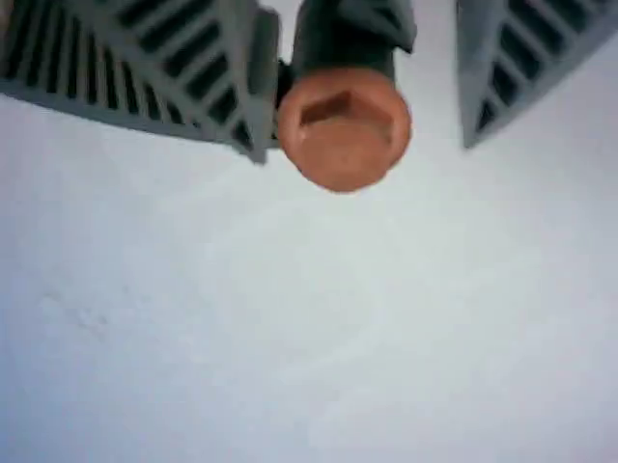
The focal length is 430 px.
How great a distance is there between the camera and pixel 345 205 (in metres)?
0.301

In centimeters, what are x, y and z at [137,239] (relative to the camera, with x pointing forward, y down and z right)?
(26.5, 0.5, -10.3)

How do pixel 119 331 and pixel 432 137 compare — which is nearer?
pixel 119 331

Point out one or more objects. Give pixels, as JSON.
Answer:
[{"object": "black sleeve", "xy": [343, 33]}]

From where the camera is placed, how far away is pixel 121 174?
28.2 centimetres

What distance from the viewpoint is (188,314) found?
9.88 inches

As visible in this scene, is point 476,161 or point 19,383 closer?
point 19,383

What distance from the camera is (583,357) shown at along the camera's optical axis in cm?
28.3

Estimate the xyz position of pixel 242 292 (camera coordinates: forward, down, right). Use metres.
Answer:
(0.262, 0.037, -0.040)

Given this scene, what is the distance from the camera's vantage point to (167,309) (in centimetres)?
25.0

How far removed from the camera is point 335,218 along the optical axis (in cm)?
29.6

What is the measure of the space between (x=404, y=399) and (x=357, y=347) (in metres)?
0.039

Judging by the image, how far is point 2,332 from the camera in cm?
23.0

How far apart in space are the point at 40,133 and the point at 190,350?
0.173m

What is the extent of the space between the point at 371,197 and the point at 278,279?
0.299 ft

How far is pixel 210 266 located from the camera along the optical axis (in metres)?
0.266

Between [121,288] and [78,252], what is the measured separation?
34 millimetres
